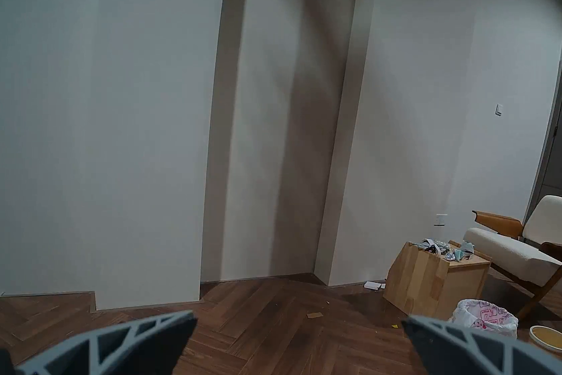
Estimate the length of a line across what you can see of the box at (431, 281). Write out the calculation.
Real size ~ 52.8 cm
Endpoints: (387, 274), (481, 290)
Apparent size = sqrt((481 - 387)**2 + (290 - 274)**2) = 95 px
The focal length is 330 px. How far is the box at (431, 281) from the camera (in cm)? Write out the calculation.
Depth = focal length * real size / apparent size = 330 * 52.8 / 95 = 183.4 cm
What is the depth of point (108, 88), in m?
1.208
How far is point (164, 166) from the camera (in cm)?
140.1
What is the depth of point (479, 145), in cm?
272.7
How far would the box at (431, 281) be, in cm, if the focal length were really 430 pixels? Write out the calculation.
Depth = focal length * real size / apparent size = 430 * 52.8 / 95 = 239.0 cm
